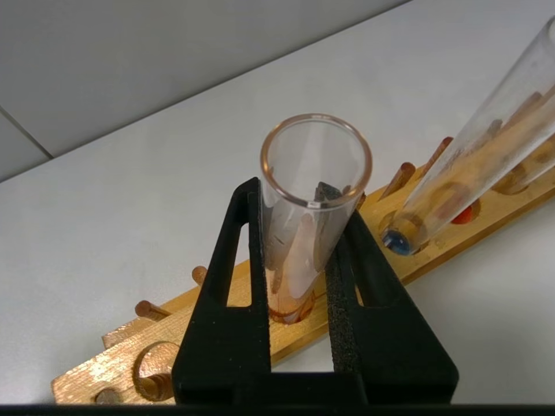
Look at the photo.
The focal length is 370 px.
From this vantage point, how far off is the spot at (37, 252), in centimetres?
about 26.3 centimetres
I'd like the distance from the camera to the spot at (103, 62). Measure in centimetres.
about 25.0 centimetres
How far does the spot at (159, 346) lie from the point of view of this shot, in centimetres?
about 15.2 centimetres
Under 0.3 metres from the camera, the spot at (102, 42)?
yes
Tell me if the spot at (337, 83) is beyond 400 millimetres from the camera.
no
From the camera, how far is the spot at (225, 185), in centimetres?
about 28.3 centimetres
